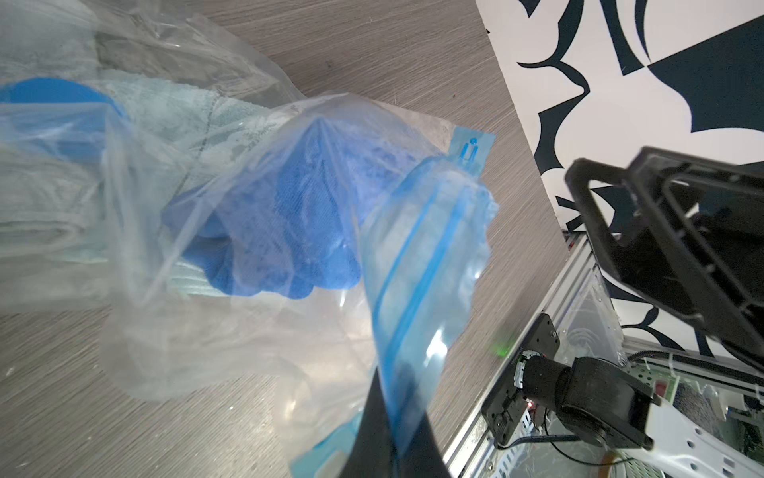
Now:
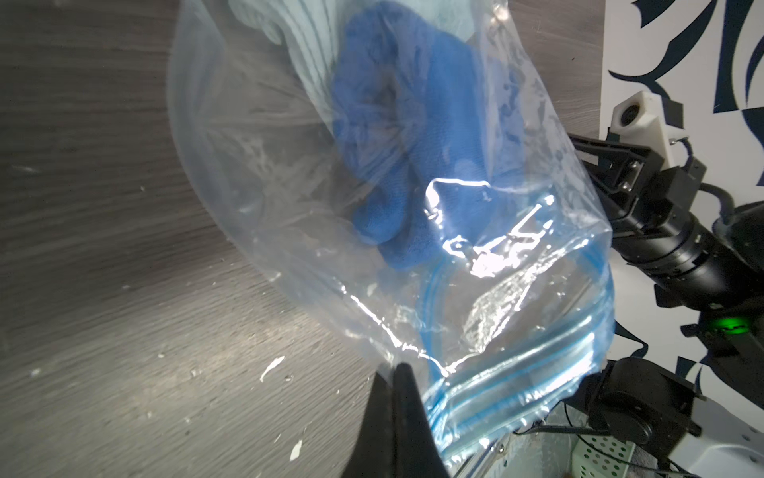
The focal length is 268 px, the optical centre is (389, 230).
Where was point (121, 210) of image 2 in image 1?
[77, 460]
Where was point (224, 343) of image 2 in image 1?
out of view
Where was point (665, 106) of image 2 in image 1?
[578, 78]
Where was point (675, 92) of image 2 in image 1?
[582, 63]
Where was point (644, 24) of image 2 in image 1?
[529, 14]
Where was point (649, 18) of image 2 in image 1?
[530, 9]
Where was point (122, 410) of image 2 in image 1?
out of view
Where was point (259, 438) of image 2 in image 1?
out of view
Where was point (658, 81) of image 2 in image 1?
[563, 61]
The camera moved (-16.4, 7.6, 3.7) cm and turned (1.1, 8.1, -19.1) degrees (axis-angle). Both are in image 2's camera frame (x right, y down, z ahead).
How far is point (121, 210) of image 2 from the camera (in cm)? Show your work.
Same point in image 1: (77, 460)
Lens distortion: small, but non-square pixels can throw off triangulation
Depth ≈ 11.0 cm
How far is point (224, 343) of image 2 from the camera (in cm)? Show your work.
Same point in image 1: out of view, so can't triangulate
Depth ≈ 13.9 cm
